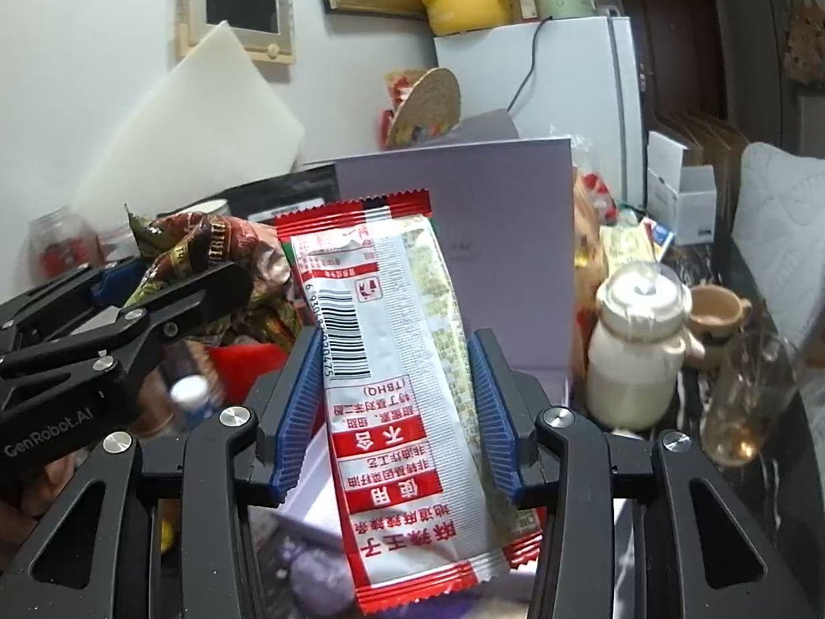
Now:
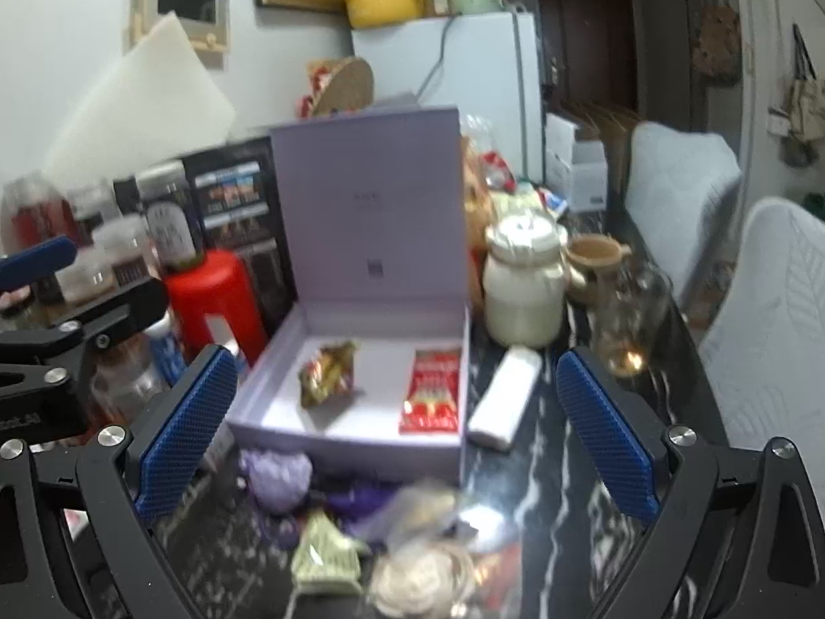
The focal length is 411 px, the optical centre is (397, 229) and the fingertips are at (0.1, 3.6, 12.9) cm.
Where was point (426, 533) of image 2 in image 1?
out of view
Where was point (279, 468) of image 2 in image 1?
[325, 571]
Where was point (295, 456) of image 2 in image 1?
[344, 560]
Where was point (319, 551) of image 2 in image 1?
out of view
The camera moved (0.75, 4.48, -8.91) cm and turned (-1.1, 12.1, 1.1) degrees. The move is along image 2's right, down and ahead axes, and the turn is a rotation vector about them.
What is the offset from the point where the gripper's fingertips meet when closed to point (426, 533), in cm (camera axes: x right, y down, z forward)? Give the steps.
In image 1: out of view, so can't triangulate
Depth ≈ 22.7 cm
Right of the camera ≈ 2.0 cm
Down from the camera ≈ 21.0 cm
Offset = (right, down, depth) - fingertips = (2.0, 21.0, 22.7) - (0.1, 3.6, 12.9) = (1.9, 17.4, 9.8) cm
Would the fingertips close on that exact spot? no
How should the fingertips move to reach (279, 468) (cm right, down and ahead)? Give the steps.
In image 1: (325, 571)
Lens distortion: too large to triangulate
Depth ≈ 30.3 cm
Right of the camera ≈ -10.2 cm
Down from the camera ≈ 20.8 cm
Offset = (right, down, depth) - fingertips = (-10.2, 20.8, 30.3) - (0.1, 3.6, 12.9) = (-10.3, 17.2, 17.4) cm
Would the fingertips close on that exact spot? no
